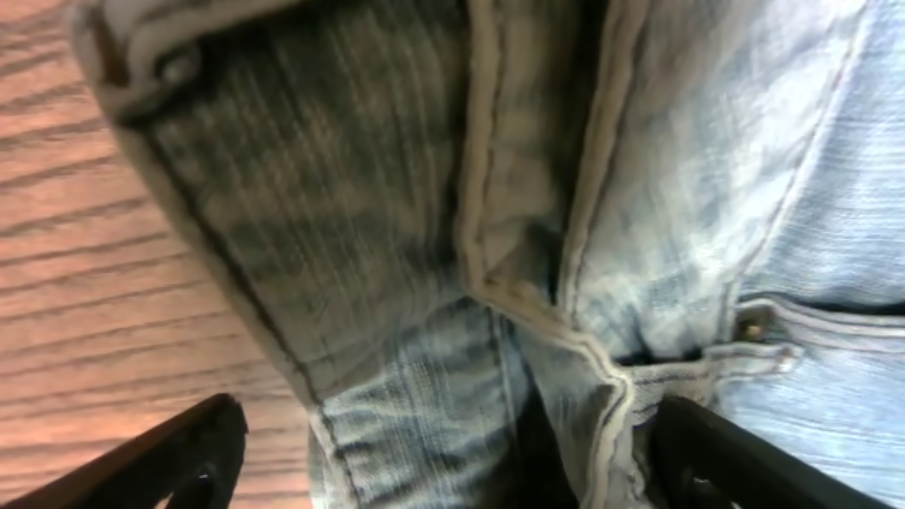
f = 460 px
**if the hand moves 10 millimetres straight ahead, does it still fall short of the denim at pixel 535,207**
Yep

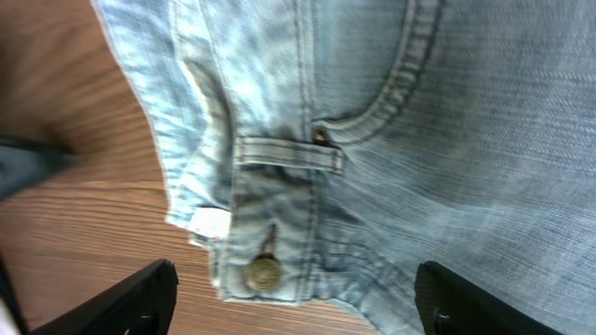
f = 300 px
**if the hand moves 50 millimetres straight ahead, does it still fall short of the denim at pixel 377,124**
Yep

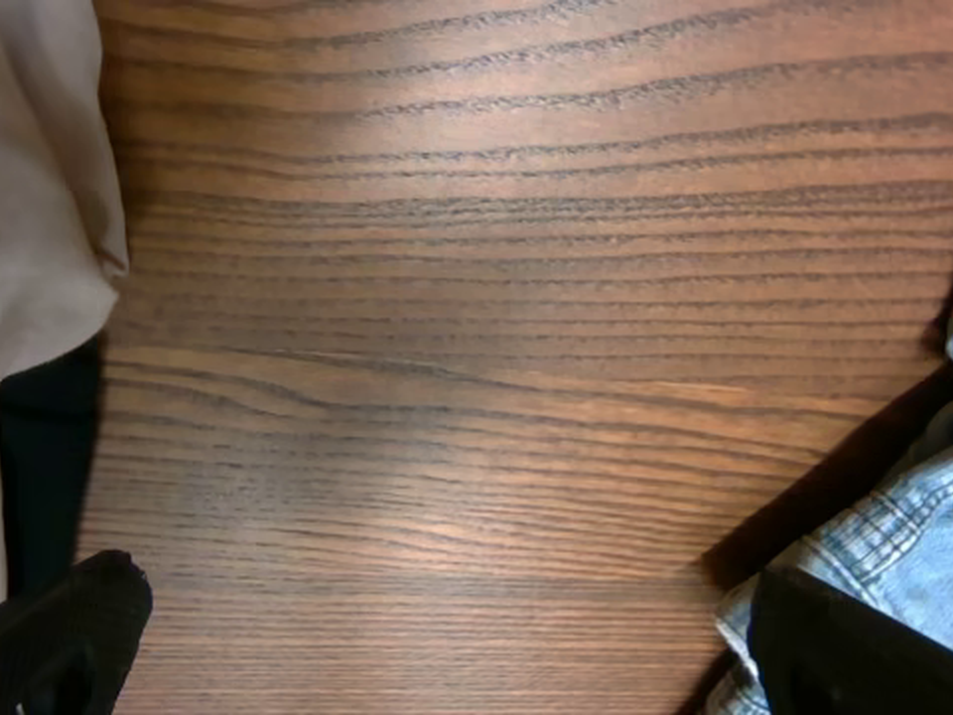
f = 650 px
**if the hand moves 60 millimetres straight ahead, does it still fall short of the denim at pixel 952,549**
Yep

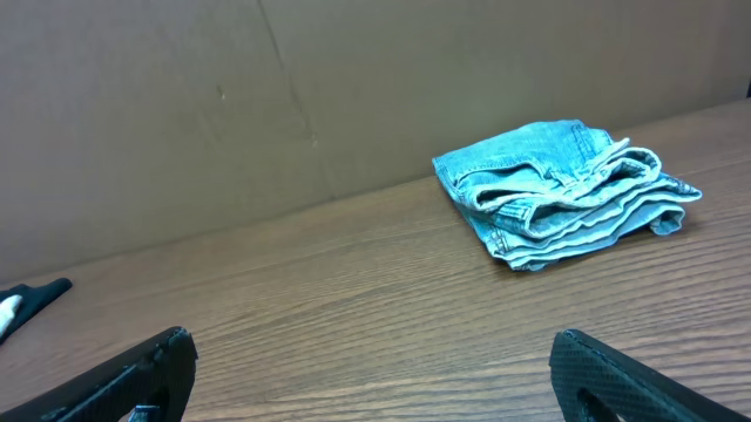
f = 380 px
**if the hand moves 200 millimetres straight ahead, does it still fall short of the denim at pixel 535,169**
Yep

